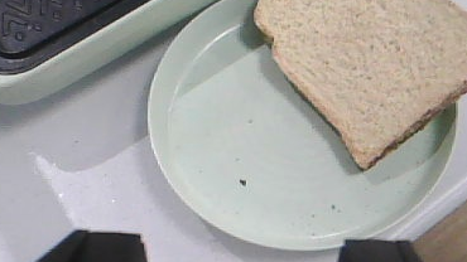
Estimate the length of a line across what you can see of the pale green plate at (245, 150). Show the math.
Physical size: about 17.6 cm
Edges: (162, 60), (407, 210)
Apparent size = sqrt((407 - 162)^2 + (210 - 60)^2) = 287 px
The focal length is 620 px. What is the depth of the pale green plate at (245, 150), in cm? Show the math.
Distance from the camera = focal length * physical size / apparent size = 620 * 17.6 / 287 = 38.0 cm
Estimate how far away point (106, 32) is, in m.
0.36
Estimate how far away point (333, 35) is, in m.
0.40
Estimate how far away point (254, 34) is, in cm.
42.3
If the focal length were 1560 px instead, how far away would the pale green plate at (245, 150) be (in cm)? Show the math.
Distance from the camera = focal length * physical size / apparent size = 1560 * 17.6 / 287 = 95.7 cm
